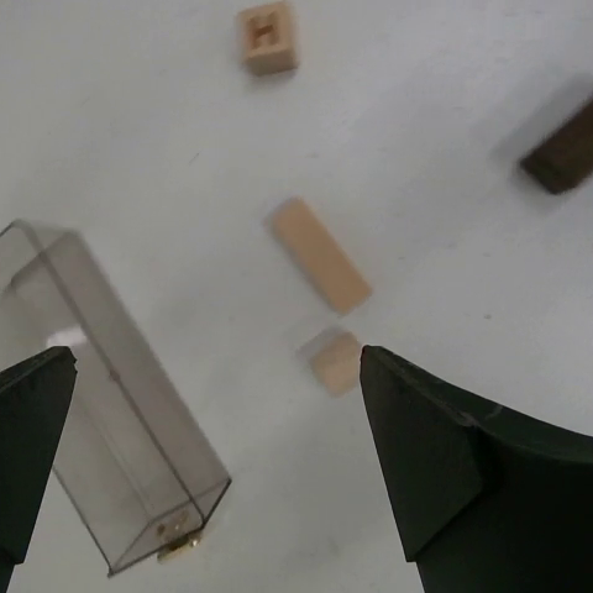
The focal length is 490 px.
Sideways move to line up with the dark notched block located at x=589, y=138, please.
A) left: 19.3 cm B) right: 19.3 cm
B
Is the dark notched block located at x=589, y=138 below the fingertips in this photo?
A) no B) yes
A
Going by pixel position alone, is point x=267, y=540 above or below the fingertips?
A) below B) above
A
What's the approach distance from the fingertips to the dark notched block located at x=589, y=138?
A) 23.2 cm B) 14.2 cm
B
